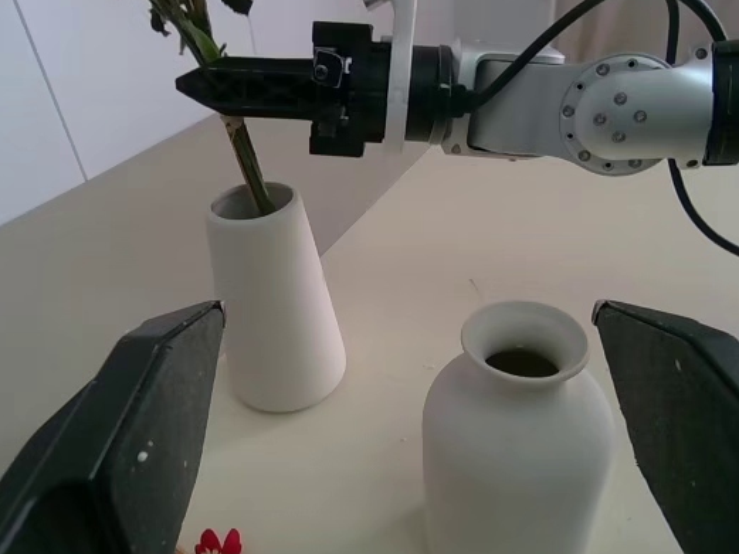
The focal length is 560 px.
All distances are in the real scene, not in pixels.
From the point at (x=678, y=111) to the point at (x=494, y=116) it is 81 millimetres.
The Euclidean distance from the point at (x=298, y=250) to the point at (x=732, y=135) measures 221 millimetres.
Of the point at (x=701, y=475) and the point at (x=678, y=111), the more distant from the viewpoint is the point at (x=678, y=111).
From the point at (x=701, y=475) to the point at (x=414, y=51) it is 240 millimetres.
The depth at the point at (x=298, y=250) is 323 millimetres.
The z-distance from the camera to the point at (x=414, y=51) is 270 millimetres.
